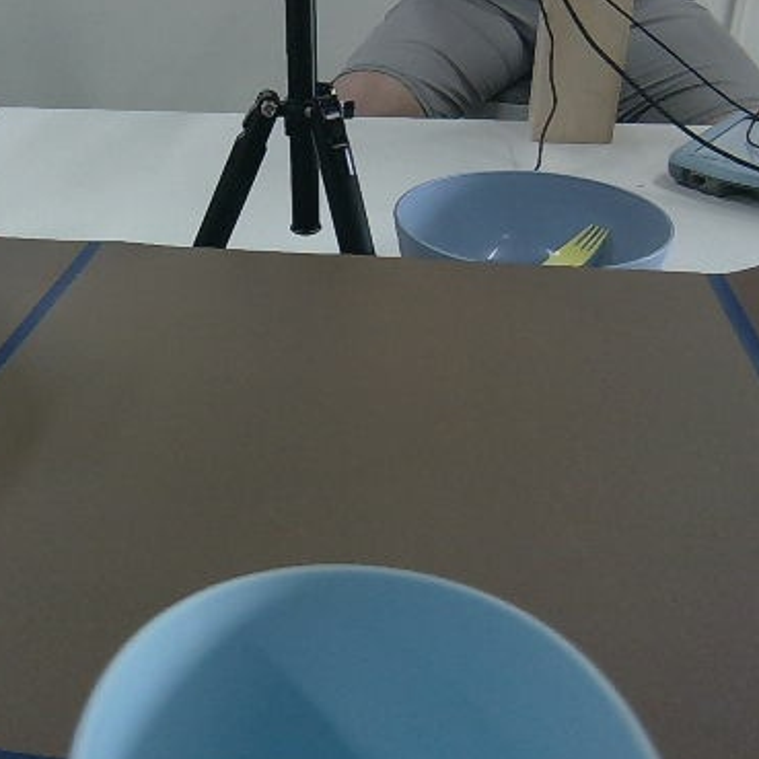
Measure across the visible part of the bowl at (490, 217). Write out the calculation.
Actual size ~ 19.6 cm
Opposite edges: (395, 212), (671, 223)
Size in the image = sqrt((671 - 395)**2 + (223 - 212)**2) = 276 px
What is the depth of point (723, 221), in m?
0.923
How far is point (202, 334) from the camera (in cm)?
53.6
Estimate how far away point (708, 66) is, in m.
1.305
